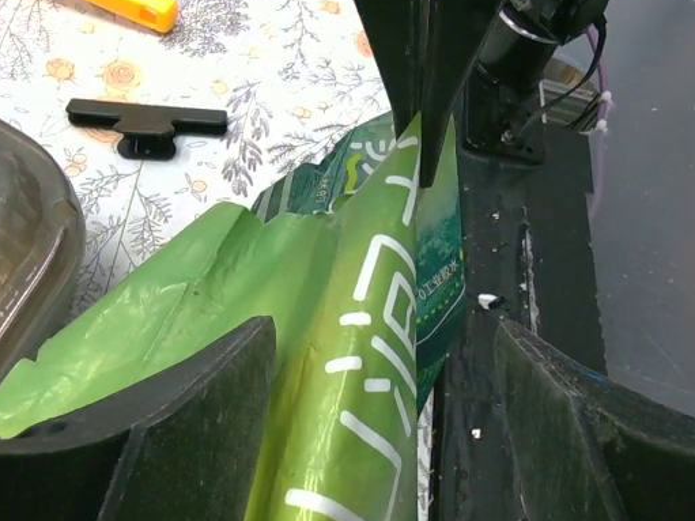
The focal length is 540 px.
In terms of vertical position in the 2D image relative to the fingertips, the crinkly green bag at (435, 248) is further up.
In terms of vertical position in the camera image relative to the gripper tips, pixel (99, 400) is further down.
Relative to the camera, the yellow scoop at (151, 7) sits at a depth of 38.5 cm.
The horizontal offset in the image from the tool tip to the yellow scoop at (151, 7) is 17.5 cm left.
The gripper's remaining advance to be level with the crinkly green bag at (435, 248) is 6.9 cm.
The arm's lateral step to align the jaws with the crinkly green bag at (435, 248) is 2.0 cm right.
